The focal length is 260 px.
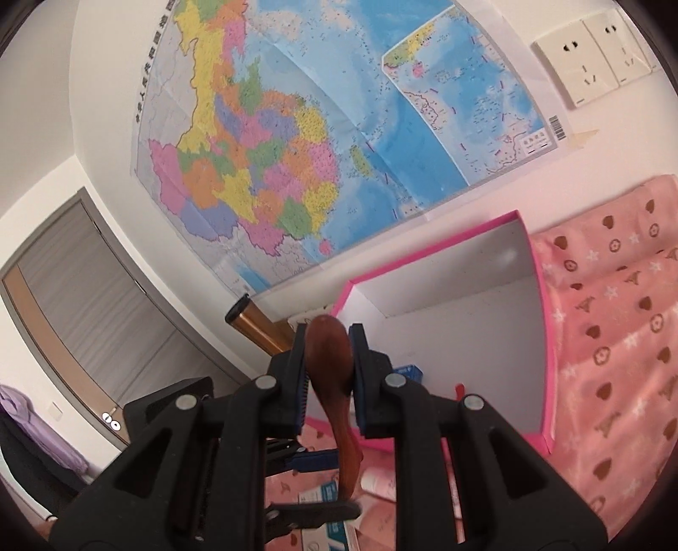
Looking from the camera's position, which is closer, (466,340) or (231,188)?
(466,340)

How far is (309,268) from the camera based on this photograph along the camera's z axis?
21.07 inches

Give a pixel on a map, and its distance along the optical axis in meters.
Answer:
(297, 148), 0.362 meters

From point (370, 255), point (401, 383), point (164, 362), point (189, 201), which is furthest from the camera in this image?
point (164, 362)

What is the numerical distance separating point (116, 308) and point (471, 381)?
161.1 cm

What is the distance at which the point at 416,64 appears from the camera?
0.694 feet

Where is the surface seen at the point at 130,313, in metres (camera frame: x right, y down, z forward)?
(-1.123, 0.259, 1.142)

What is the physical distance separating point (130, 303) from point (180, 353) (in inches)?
16.19

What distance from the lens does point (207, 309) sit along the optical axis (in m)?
1.139

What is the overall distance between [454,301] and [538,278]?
0.208 m

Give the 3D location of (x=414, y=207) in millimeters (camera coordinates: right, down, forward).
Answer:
(116, -81, 337)

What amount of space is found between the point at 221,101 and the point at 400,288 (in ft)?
1.433

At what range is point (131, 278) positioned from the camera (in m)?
1.189

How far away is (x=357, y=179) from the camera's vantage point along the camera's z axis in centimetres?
35.1

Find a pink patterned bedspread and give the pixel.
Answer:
[615,339]

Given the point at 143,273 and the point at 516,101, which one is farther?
the point at 143,273

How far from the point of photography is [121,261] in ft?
3.804

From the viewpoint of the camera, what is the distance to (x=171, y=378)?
1192mm

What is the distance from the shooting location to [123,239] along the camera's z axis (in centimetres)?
117.6
